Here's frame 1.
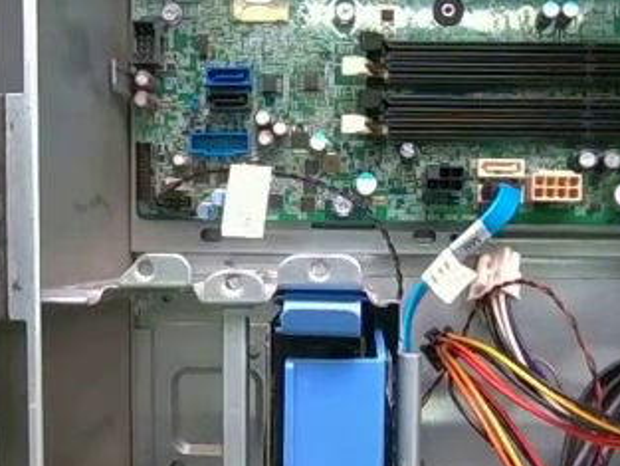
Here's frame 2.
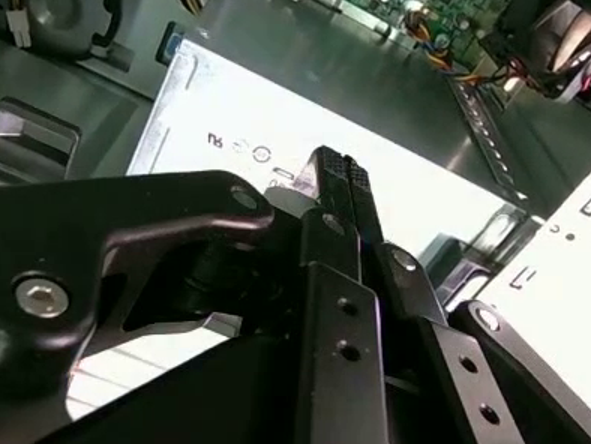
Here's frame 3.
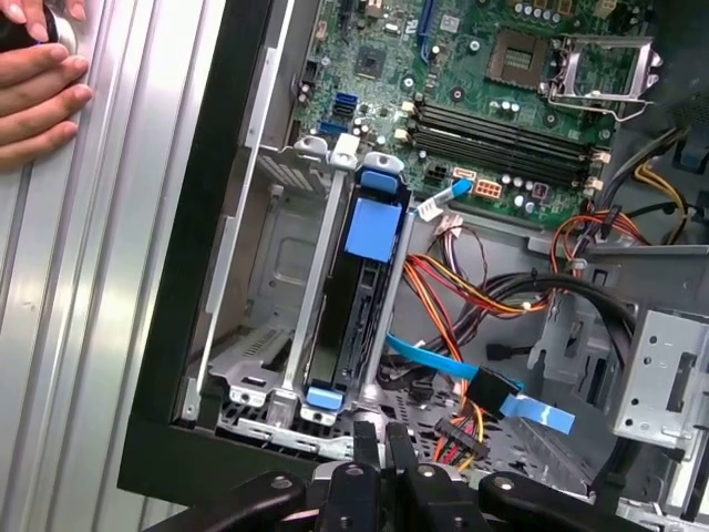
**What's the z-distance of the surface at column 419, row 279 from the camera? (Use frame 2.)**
12.2 cm

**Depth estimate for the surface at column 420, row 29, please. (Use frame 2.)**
32.1 cm

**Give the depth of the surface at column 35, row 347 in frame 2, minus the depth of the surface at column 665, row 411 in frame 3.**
-13.5 cm

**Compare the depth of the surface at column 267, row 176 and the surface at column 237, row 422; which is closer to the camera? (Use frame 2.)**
the surface at column 237, row 422

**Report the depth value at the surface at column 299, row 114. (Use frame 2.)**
20.4 cm

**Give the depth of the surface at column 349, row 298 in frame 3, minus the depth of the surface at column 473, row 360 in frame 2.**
11.4 cm

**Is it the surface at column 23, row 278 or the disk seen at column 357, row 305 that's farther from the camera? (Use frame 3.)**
the surface at column 23, row 278

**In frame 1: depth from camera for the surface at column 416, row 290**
25.3 cm

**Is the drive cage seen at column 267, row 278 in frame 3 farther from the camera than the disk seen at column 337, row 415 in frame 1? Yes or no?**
yes

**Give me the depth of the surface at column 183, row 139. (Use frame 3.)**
36.1 cm

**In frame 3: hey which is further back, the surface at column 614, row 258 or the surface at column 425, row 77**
the surface at column 425, row 77

